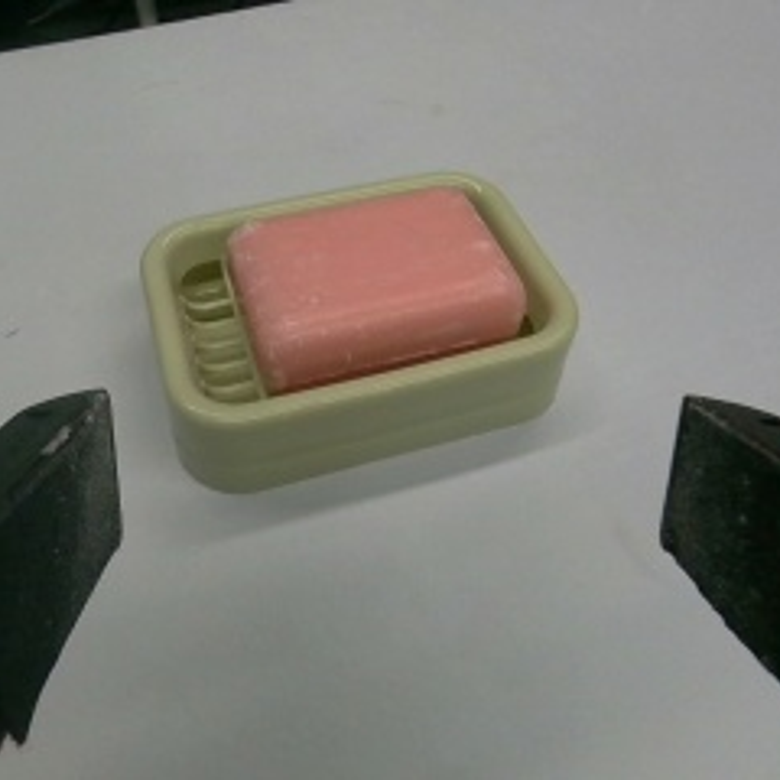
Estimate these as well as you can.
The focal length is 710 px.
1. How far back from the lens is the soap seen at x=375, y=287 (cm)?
19.3 cm.
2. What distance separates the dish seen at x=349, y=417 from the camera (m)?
0.192 m.
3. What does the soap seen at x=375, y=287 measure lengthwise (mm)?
75 mm.
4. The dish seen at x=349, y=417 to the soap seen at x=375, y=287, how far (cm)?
3.6 cm.
